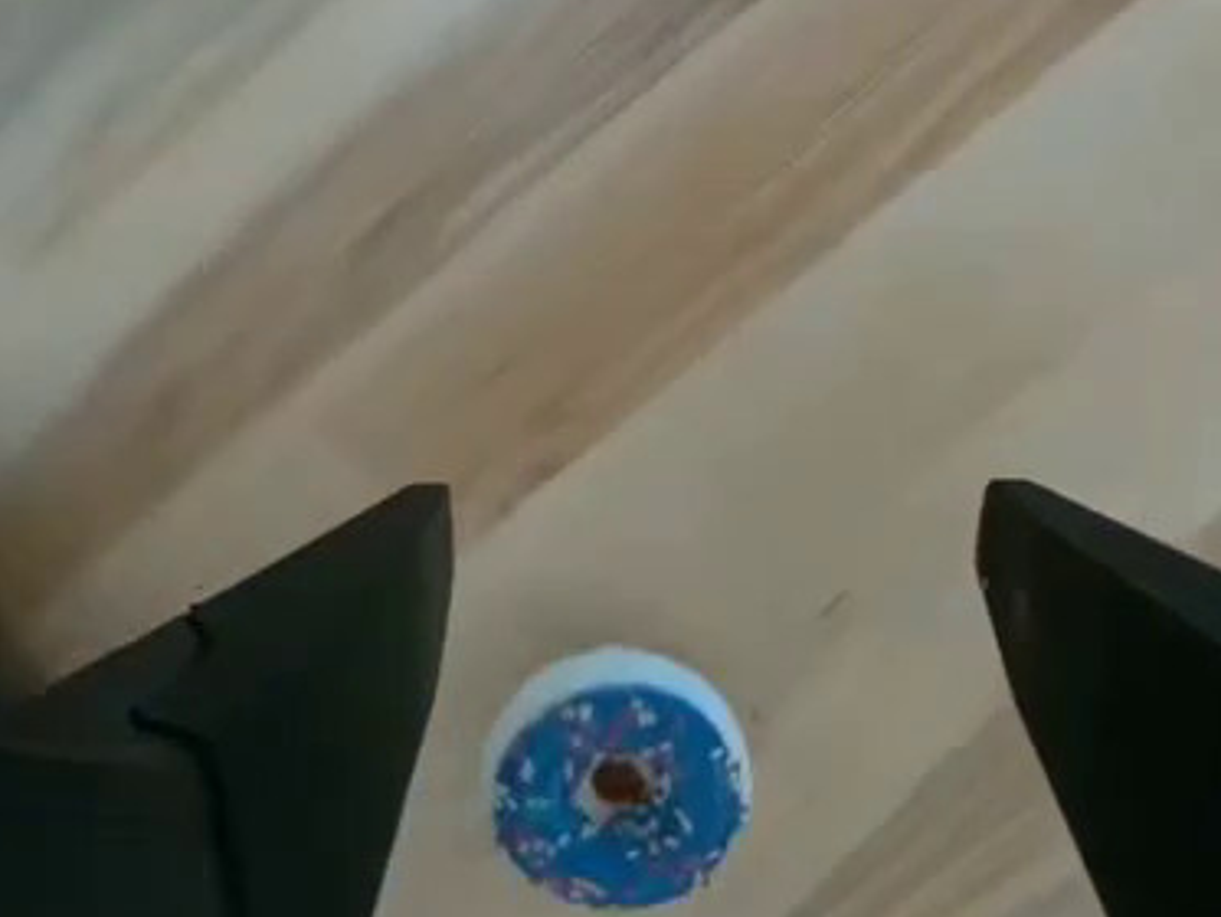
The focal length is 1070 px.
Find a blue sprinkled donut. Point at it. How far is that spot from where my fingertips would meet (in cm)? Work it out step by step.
Where the fingertips would meet: at (726, 540), depth: about 11.0 cm
Blue sprinkled donut: at (617, 748), depth: about 21.5 cm
Ahead = object depth - fingertip depth = 21.5 - 11.0 = 10.5 cm
Right of the fingertips: about -1.2 cm
Down from the fingertips: about 6.1 cm
Distance = sqrt(ahead^2 + right^2 + down^2) = sqrt(10.5^2 + (-1.2)^2 + 6.1^2) = 12.2 cm
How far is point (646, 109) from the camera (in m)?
0.210
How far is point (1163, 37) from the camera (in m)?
0.217
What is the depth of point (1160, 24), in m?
0.217
